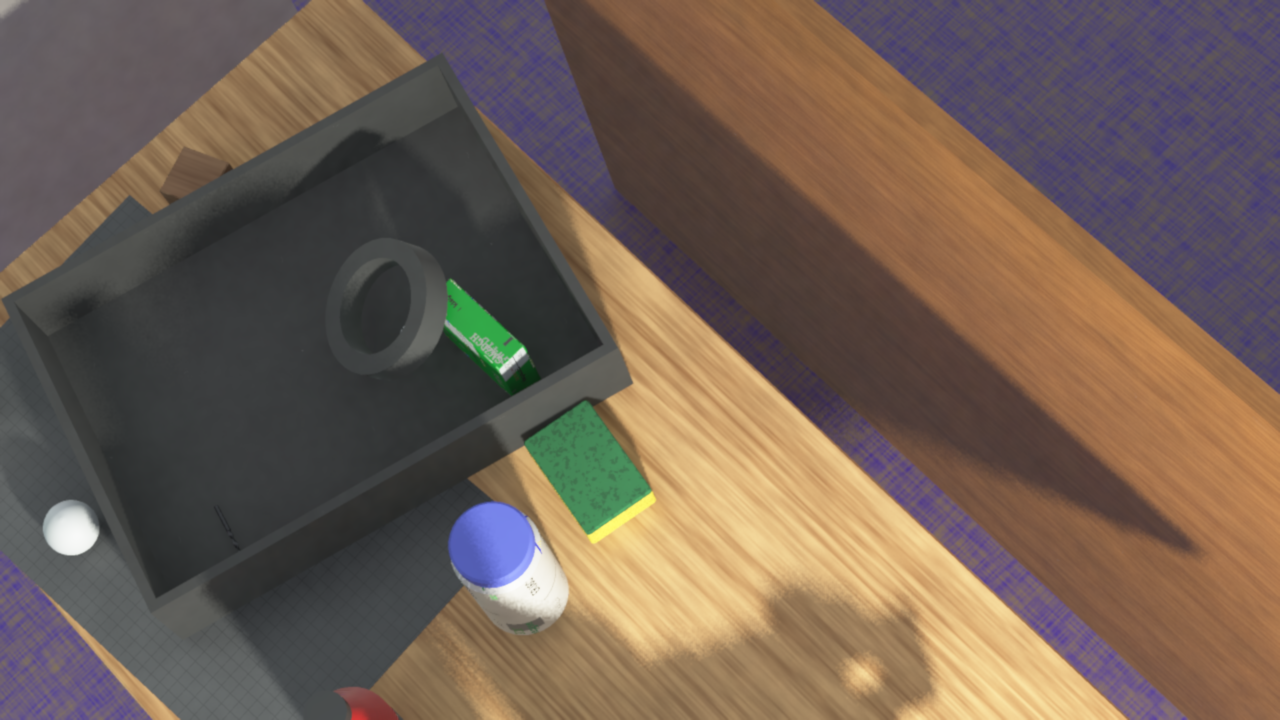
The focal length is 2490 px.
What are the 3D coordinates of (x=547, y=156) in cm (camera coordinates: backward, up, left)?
(-282.6, 23.1, 10.5)

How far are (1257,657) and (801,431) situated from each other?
0.493 metres

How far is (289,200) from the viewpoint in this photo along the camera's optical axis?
6.701 feet

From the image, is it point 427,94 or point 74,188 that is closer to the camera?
point 427,94

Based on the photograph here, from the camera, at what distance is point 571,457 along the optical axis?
189.5 centimetres

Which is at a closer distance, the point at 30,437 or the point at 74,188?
the point at 30,437

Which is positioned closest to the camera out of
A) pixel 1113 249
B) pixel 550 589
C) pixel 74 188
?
pixel 550 589

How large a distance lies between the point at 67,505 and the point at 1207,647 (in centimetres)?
100.3

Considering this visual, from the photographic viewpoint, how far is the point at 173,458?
1973 mm

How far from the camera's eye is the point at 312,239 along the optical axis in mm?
2026

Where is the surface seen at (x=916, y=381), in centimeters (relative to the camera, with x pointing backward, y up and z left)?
(-234.9, -2.0, -26.1)

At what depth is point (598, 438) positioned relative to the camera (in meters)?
1.898

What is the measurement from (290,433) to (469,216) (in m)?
0.227

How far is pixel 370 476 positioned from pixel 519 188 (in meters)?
0.253

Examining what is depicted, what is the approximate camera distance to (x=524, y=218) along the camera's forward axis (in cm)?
199.5

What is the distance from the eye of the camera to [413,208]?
2.023m

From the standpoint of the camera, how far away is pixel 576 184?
2807 mm
